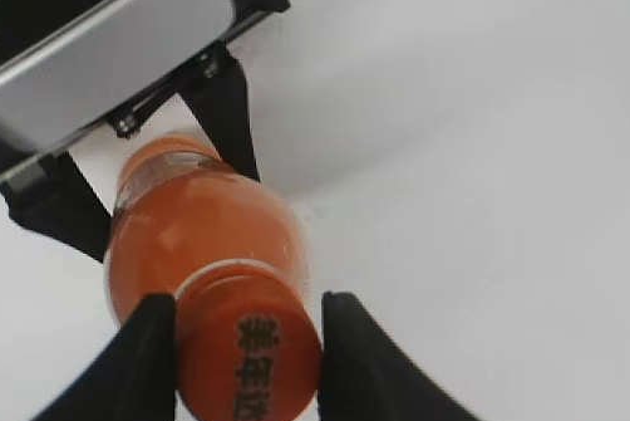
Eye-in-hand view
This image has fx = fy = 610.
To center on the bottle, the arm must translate left.
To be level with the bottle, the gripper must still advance 2.9 centimeters.
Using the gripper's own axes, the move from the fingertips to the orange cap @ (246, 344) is 0.1 centimeters left, 0.8 centimeters up and 1.1 centimeters back.
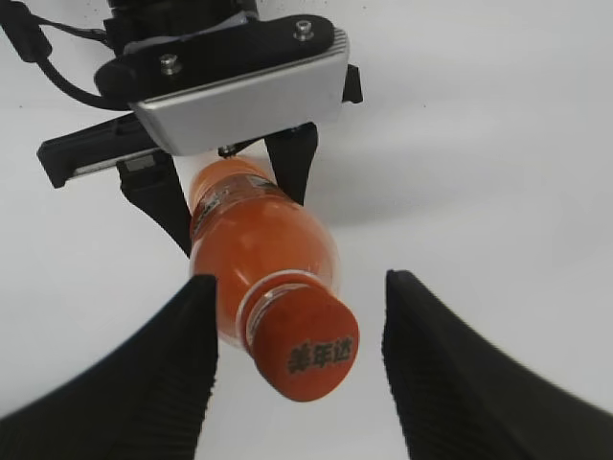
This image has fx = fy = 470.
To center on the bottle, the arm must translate left.
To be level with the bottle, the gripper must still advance 3.3 centimeters.
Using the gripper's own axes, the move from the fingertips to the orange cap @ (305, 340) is 0.0 centimeters right, 0.3 centimeters down and 0.8 centimeters back.
